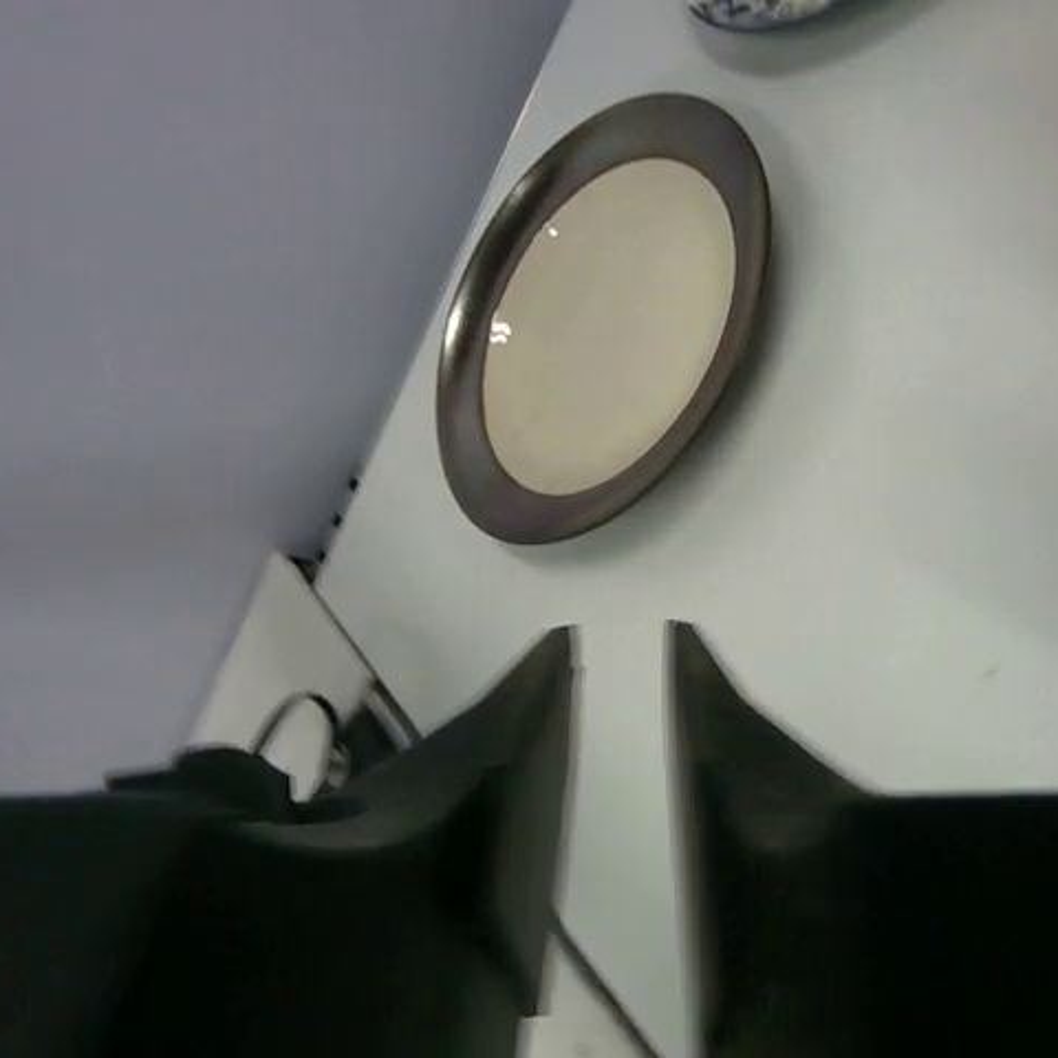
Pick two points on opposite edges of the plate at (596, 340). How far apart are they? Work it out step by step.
Physical size: about 22.3 cm
Edges: (479, 525), (720, 110)
Apparent size = sqrt((720 - 479)^2 + (525 - 110)^2) = 480 px
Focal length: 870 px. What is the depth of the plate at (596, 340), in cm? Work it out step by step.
Distance from the camera = focal length * physical size / apparent size = 870 * 22.3 / 480 = 40.4 cm
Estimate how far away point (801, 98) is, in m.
0.38
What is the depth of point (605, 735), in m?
0.37
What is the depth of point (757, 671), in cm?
32.9
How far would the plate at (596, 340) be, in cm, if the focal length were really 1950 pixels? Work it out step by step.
Distance from the camera = focal length * physical size / apparent size = 1950 * 22.3 / 480 = 90.6 cm
